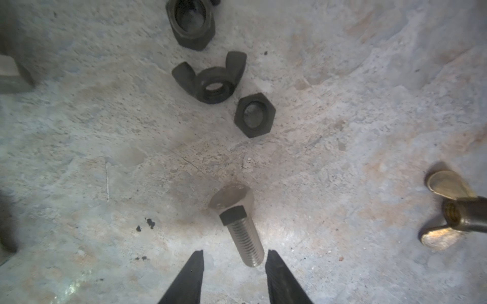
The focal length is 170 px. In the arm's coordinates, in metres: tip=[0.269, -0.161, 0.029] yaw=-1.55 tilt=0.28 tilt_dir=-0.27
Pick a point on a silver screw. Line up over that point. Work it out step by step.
Silver screw: pixel (238, 223)
Going straight down, the gripper lands at: (233, 248)
Gap right in the picture: about 0.002 m
Gap up in the picture: about 0.017 m
Picture right, in the arm's axes = (cos(yaw), sin(yaw)) = (cos(-1.55), sin(-1.55)) = (0.021, -1.000)
Picture up, in the arm's axes = (-sin(yaw), cos(yaw)) = (1.000, 0.021)
Move = gap right * picture right + gap up * picture up = 0.002 * (0.021, -1.000) + 0.017 * (1.000, 0.021) = (0.017, -0.002) m
New position = tip + move = (0.269, -0.161) + (0.017, -0.002) = (0.286, -0.163) m
Distance to move = sqrt(0.017^2 + (-0.002)^2) = 0.017 m
Lined up before moving (within 0.02 m)? 0.017 < 0.02, so yes
